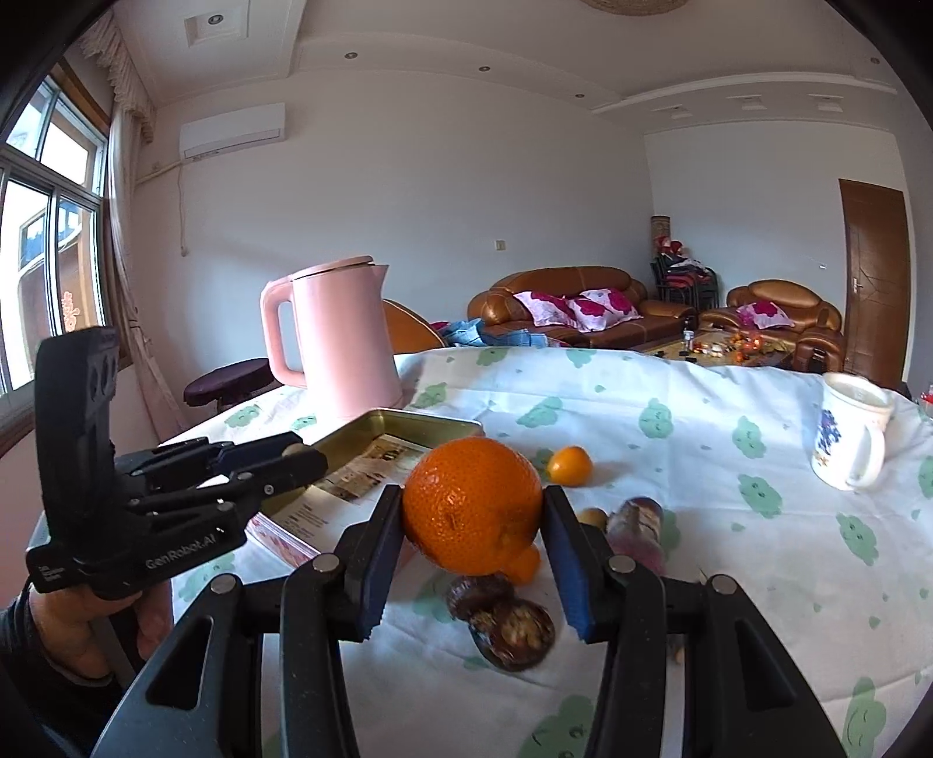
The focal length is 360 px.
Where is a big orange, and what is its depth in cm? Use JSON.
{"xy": [471, 498], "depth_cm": 9.9}
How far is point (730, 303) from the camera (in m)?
3.011
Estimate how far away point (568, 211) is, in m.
3.170
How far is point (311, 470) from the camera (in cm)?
17.3
